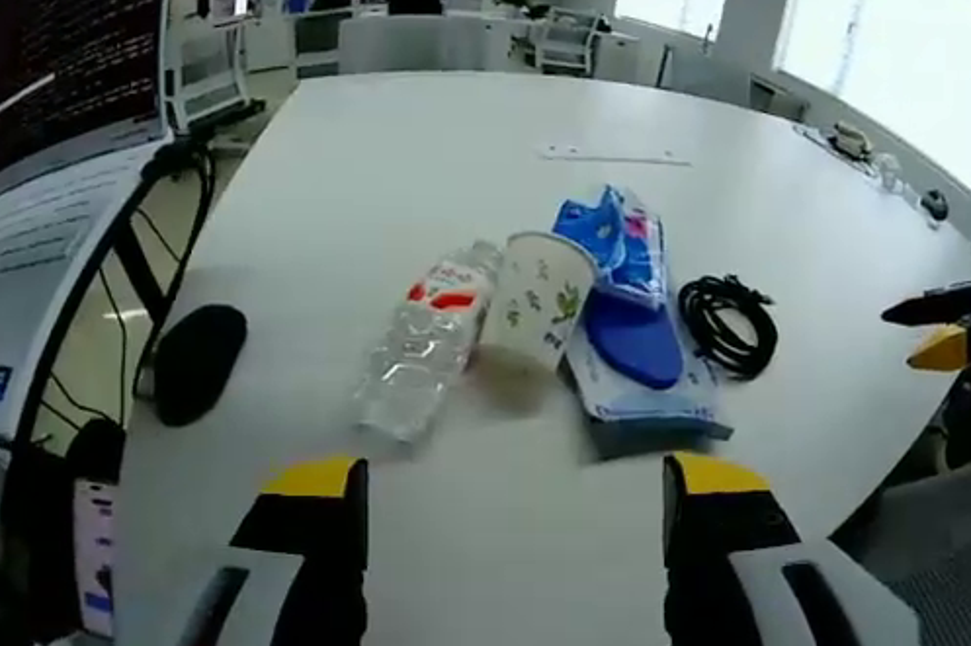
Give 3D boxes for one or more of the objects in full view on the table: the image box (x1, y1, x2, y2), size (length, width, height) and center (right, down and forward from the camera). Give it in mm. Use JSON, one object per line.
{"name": "clear plastic bottle", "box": [356, 240, 502, 443], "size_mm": [129, 53, 57], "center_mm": [-32, 10, 269]}
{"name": "paper cup", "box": [479, 232, 596, 373], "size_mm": [69, 58, 81], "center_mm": [32, 0, 269]}

